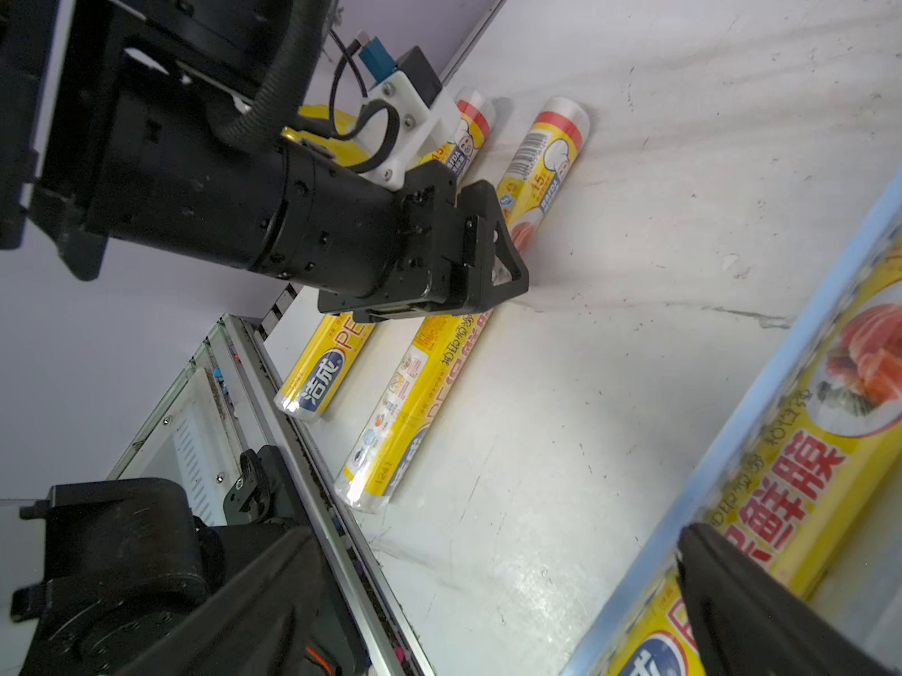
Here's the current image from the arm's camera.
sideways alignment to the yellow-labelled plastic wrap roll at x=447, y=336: 3.5 centimeters to the left
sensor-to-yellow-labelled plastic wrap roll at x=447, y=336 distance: 26.6 centimeters
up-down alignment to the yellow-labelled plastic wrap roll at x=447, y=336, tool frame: 3.4 centimeters down
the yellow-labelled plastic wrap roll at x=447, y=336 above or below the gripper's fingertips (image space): above
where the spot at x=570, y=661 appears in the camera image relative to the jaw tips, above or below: below
